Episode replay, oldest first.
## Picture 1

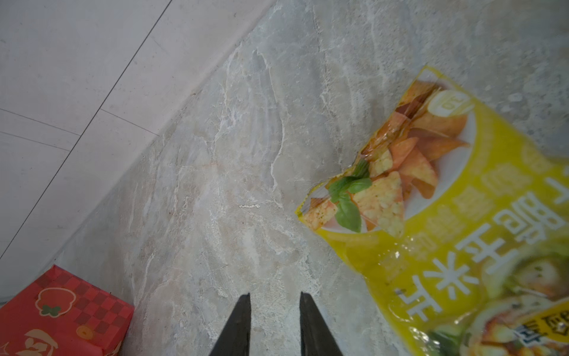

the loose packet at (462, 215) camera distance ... 3.8 inches
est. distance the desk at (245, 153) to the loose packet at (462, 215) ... 7.5 inches
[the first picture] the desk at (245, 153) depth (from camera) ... 9.1 inches
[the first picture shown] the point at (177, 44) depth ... 11.0 inches
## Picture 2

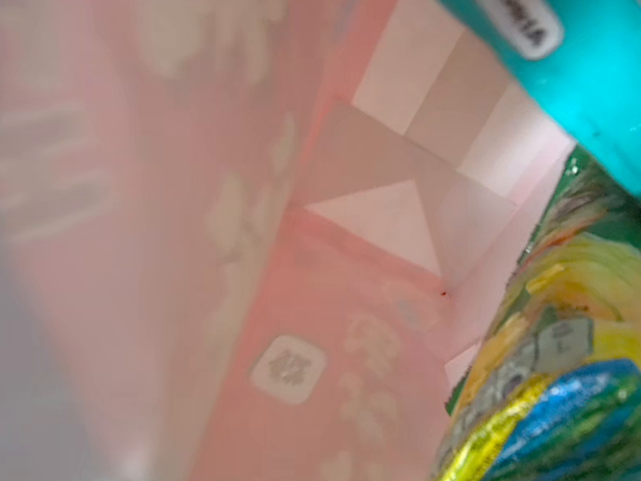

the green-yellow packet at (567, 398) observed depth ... 3.0 inches
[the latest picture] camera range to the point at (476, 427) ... 3.2 inches
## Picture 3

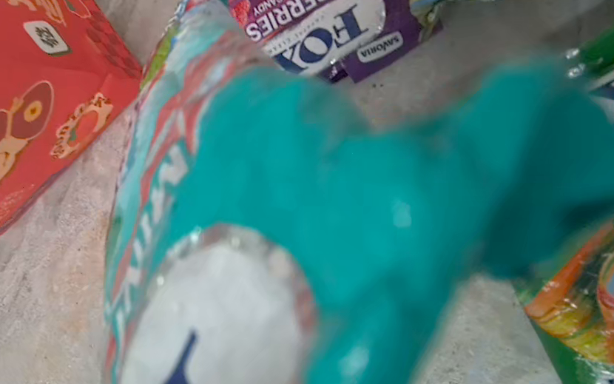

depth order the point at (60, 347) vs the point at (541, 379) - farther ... The point at (60, 347)
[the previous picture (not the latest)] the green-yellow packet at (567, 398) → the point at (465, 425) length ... 0.7 inches
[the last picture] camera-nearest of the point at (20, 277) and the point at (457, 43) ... The point at (457, 43)
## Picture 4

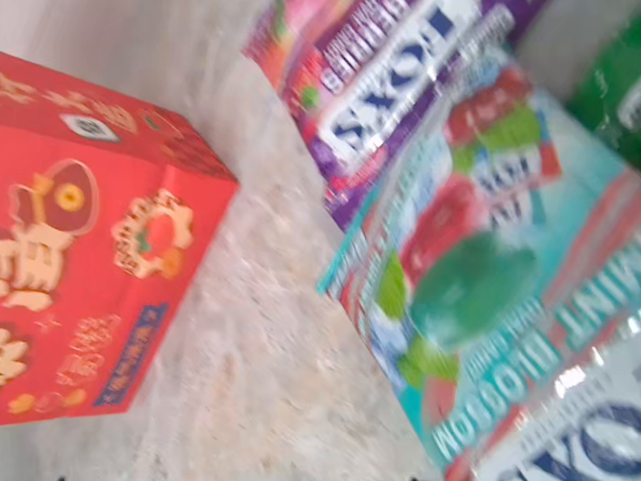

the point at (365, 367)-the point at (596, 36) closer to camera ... The point at (596, 36)
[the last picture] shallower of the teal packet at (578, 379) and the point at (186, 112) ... The teal packet at (578, 379)
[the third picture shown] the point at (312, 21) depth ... 11.7 inches
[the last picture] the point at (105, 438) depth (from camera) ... 17.2 inches
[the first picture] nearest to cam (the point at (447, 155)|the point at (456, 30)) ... The point at (447, 155)
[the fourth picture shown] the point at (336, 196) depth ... 10.5 inches
